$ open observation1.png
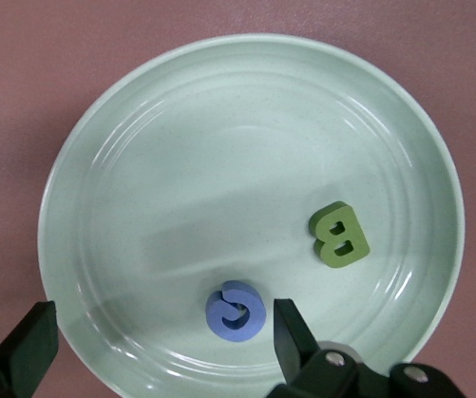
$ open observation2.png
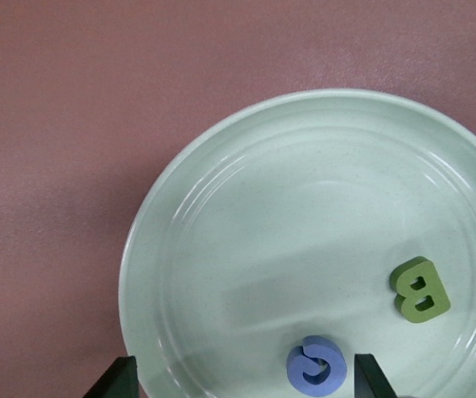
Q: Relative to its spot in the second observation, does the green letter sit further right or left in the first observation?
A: left
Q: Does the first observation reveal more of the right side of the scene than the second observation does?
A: yes
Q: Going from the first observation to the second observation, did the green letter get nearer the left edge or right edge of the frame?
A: right edge
